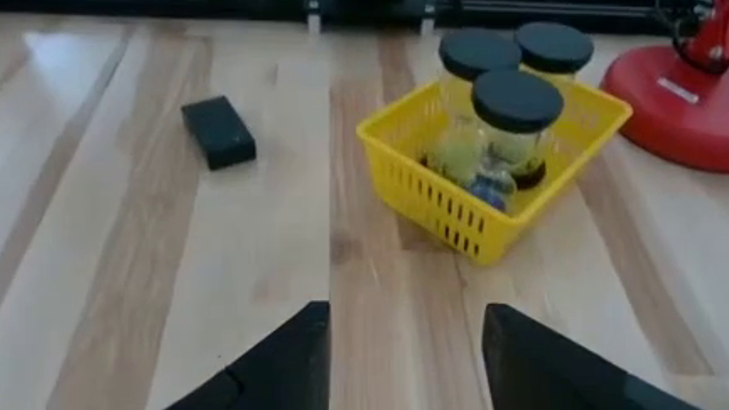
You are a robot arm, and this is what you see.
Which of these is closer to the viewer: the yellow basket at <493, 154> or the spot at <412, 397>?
the spot at <412, 397>
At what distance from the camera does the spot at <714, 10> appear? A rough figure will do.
42 cm
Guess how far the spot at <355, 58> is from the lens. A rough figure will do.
49 cm
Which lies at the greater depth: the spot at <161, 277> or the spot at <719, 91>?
the spot at <719, 91>
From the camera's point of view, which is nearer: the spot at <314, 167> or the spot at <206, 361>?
the spot at <206, 361>
